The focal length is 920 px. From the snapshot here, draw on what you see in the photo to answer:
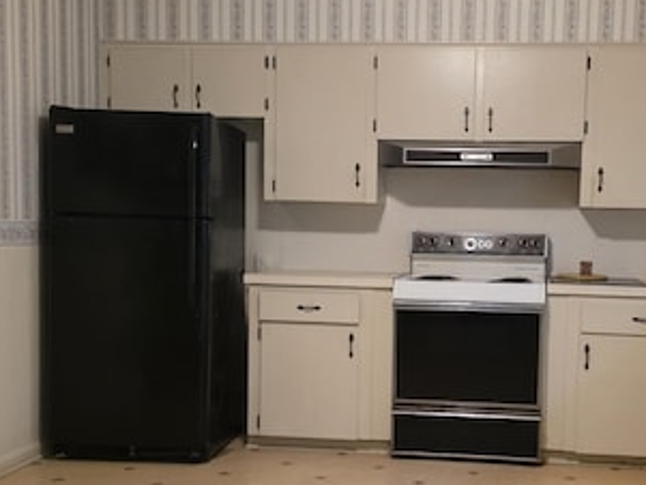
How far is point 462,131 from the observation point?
480cm

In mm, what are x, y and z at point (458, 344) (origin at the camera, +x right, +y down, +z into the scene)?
(671, 506, 4520)

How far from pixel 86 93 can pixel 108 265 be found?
3.60 ft

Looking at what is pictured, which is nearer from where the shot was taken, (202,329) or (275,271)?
(202,329)

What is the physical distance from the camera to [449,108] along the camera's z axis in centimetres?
482

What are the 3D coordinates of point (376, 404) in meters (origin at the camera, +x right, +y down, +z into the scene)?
(0.27, 0.83, 4.68)

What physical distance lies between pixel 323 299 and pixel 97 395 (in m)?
1.18

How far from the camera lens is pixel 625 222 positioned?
491cm

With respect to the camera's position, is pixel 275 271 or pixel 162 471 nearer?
pixel 162 471

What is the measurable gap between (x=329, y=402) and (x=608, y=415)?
1417 millimetres

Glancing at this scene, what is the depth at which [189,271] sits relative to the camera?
446cm

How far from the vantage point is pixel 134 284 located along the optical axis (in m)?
4.50

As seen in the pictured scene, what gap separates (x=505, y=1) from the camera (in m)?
4.79

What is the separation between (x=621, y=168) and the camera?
182 inches

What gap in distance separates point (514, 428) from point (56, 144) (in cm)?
257

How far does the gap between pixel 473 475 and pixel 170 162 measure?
205 cm

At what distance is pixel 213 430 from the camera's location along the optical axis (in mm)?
4595

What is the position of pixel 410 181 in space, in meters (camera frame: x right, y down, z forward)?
(0.50, -0.34, 5.18)

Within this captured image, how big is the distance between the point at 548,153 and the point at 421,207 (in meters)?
0.82

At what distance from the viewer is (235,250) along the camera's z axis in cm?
493
